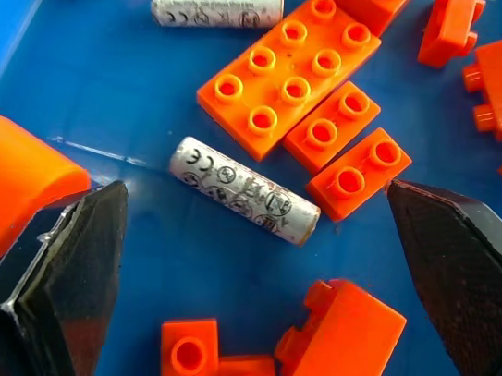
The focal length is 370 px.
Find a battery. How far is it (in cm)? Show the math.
Position in the image: (245, 191)
Endpoints: (175, 152), (313, 230)
Apparent size = √((313 - 175)² + (230 - 152)²) = 159 px
Actual size ≈ 5.0 cm
Distance = focal length · actual size / apparent size = 370 · 5.0 / 159 = 11.6 cm
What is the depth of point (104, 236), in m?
0.082
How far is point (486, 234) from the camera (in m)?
0.066
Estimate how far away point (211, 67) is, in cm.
13.9
